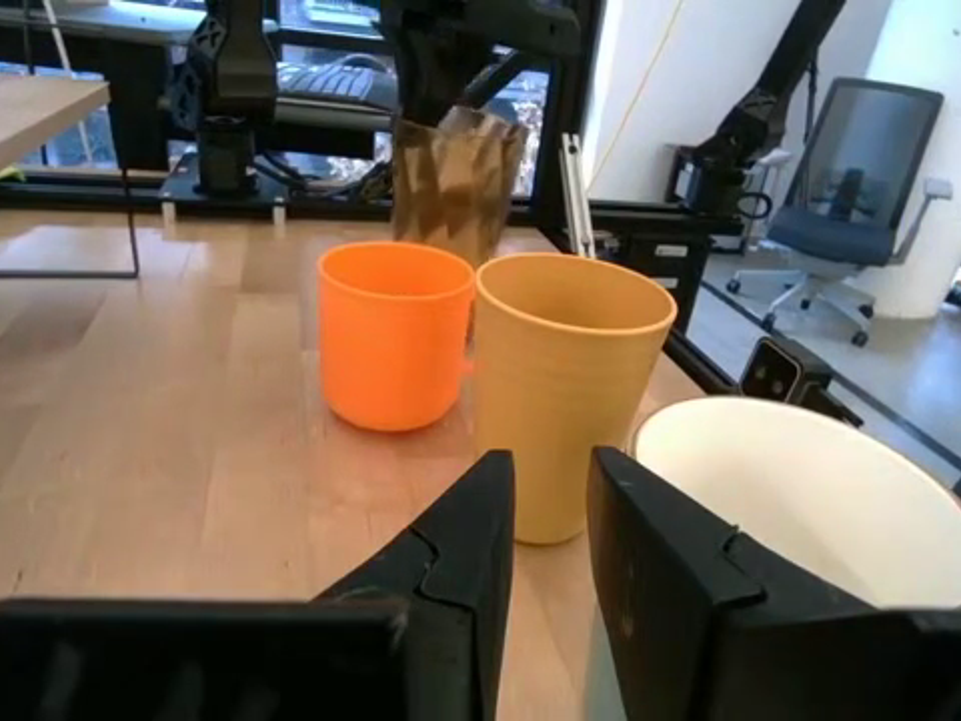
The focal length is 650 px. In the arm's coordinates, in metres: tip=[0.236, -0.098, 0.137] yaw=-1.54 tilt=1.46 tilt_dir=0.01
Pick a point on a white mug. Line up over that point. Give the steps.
White mug: at (809, 503)
Where the gripper would land: below the picture
Error right in the picture ≈ 0.080 m
Error up in the picture ≈ 0.050 m
Picture right, in the arm's axes = (cos(yaw), sin(yaw)) = (cos(-1.54), sin(-1.54)) = (0.031, -1.000)
Picture up, in the arm's axes = (-sin(yaw), cos(yaw)) = (1.000, 0.031)
Move = error right × picture right + error up × picture up = 0.080 × (0.031, -1.000) + 0.050 × (1.000, 0.031) = (0.052, -0.078) m
Goal = tip + move = (0.236, -0.098) + (0.052, -0.078) = (0.288, -0.176) m
Distance to move = √(0.052² + (-0.078)²) = 0.094 m
Lined up before the move (within 0.02 m)? 0.094 ≥ 0.02, so no
